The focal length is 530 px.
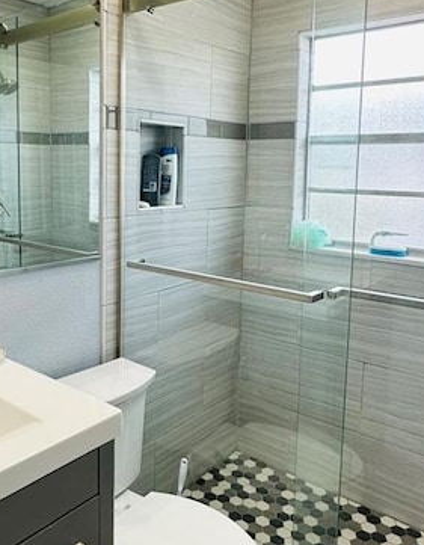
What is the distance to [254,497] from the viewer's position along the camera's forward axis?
2268mm

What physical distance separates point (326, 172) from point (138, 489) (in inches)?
53.2

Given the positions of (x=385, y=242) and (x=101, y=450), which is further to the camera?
(x=385, y=242)

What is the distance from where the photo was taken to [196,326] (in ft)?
7.26

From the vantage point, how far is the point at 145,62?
6.00ft

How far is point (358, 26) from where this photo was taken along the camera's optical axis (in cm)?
165

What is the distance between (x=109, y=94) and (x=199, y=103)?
51 cm

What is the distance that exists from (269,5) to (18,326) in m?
1.50

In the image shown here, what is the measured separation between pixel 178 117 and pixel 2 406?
4.24 feet

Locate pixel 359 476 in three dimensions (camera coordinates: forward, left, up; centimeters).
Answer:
(234, -58, -81)

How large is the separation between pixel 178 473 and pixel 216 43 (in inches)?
69.4

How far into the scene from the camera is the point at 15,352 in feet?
5.09

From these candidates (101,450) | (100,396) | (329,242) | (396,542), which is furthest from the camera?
(396,542)

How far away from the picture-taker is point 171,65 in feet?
6.38

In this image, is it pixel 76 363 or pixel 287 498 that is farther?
pixel 287 498

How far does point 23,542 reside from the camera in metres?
1.00

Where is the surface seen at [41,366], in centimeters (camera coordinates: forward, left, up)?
(164, 54, -28)

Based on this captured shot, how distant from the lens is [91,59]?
164cm

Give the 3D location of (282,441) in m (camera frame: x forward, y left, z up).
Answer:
(2.19, -0.26, -0.64)

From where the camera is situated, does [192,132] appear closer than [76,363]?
No

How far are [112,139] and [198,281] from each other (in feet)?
2.03

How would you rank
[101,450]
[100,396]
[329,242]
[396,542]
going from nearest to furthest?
[101,450], [100,396], [329,242], [396,542]

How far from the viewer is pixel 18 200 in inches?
59.9
